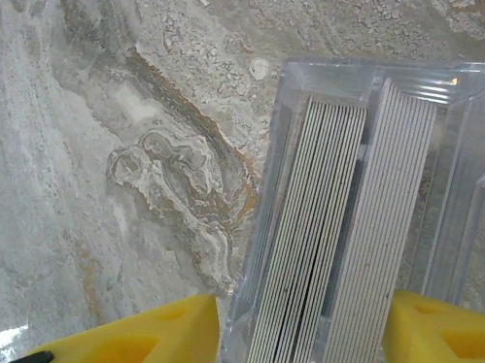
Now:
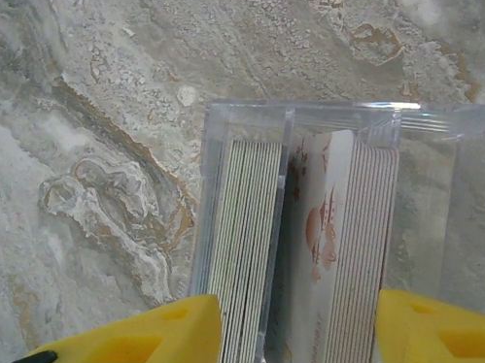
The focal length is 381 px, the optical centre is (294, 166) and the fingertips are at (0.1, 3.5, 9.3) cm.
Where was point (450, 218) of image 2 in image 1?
out of view
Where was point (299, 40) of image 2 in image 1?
[388, 10]
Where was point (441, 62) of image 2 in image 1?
out of view
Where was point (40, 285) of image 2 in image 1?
[103, 253]
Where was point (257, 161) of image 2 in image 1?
[336, 126]
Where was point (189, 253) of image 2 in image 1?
[250, 235]
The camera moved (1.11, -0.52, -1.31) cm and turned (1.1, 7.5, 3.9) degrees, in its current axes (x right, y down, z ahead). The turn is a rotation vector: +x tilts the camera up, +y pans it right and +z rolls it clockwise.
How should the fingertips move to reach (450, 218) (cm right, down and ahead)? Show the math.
Same point in image 1: out of view, so can't triangulate
Depth ≈ 14.9 cm
Right of the camera = (x - centre x) * depth / focal length = (450 - 294) * 14.9 / 381 = 6.1 cm
Down from the camera = (y - centre y) * depth / focal length = (218 - 166) * 14.9 / 381 = 2.0 cm
From the fingertips = (right, down, depth) - fingertips = (6.1, 2.0, 14.9) - (0.1, 3.5, 9.3) = (6.0, -1.5, 5.6) cm
Between the fingers? no
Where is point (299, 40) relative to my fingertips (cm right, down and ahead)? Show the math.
Same point in image 1: (388, 10)
Lens distortion: small
With the camera's turn undone = (388, 10) rotated by (-1.1, -7.5, -3.9) degrees = (326, 18)
Shift in x = 326 - 299 = 27 px
Pixels from centre = 326 - 294 = 32 px
Depth = (focal length * move right - pixels from centre * move ahead) / shift = (381 * 1.11 - 32 * (-1.31)) / 27 = (422.91 - (-41.92)) / 27 = 464.83 / 27 = 17.2 cm
Right of the camera = (x - centre x) * depth / focal length = (299 - 294) * 17.2 / 381 = 0.2 cm
Down from the camera = (y - centre y) * depth / focal length = (40 - 166) * 17.2 / 381 = -5.7 cm
From the fingertips = (right, down, depth) - fingertips = (0.2, -5.7, 17.2) - (0.1, 3.5, 9.3) = (0.1, -9.2, 7.9) cm
Between the fingers? no
